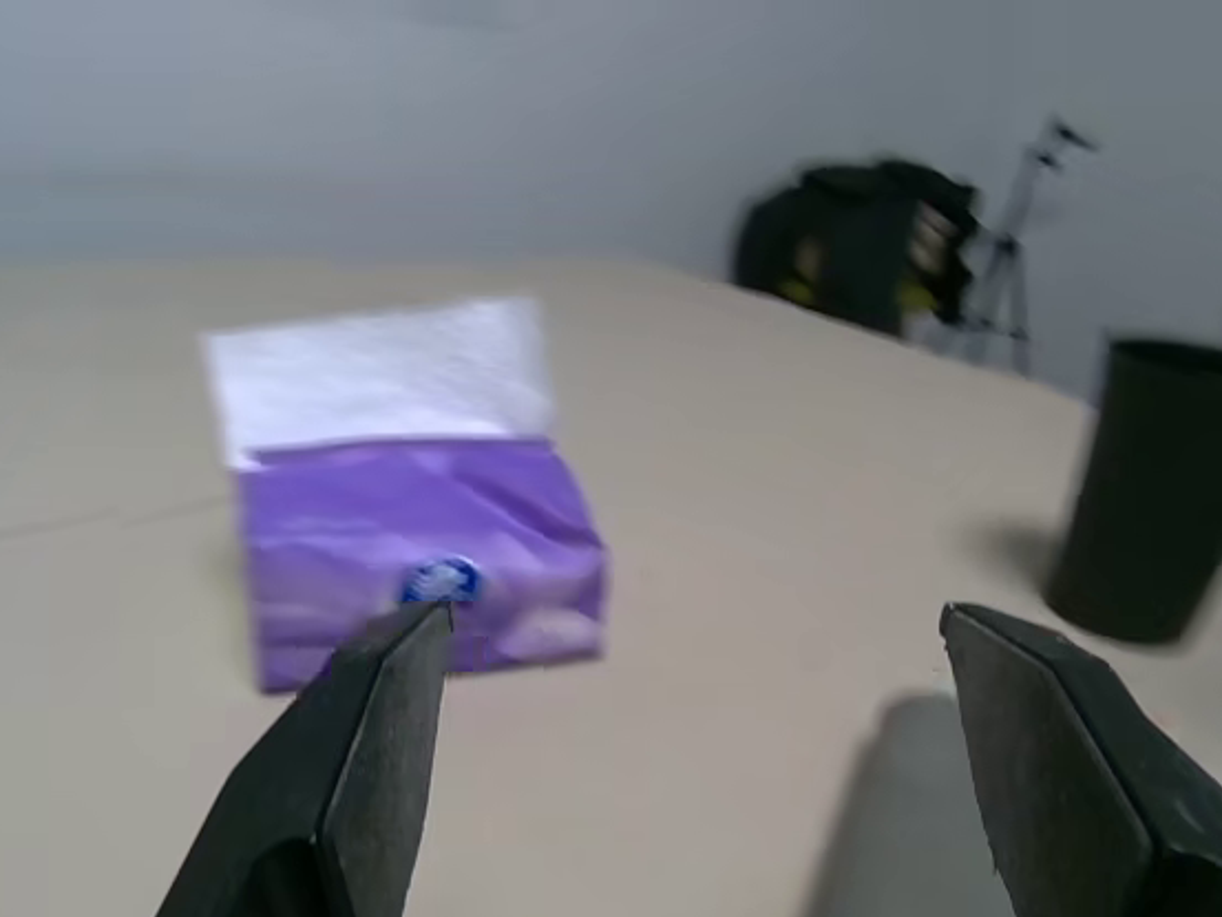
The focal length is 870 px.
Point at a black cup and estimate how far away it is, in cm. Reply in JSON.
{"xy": [1185, 451], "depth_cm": 31.8}
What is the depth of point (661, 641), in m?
0.334
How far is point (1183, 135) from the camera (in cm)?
181.6
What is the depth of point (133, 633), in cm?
30.4
